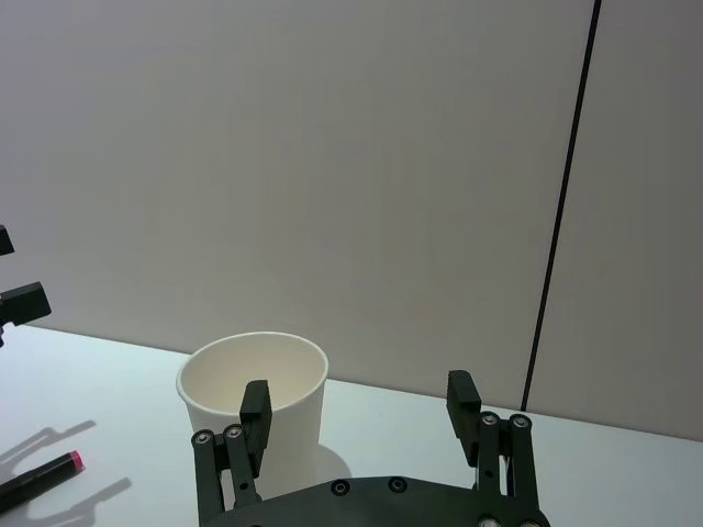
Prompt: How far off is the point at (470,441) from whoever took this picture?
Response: That's 13.8 centimeters.

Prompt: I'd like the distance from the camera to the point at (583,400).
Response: The point at (583,400) sits about 38.3 centimeters away.

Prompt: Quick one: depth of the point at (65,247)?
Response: 48.2 centimeters, roughly.

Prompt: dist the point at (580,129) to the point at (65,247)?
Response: Just about 52.2 centimeters.

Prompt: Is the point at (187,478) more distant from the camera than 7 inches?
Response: yes

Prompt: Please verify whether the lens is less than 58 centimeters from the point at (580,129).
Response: yes

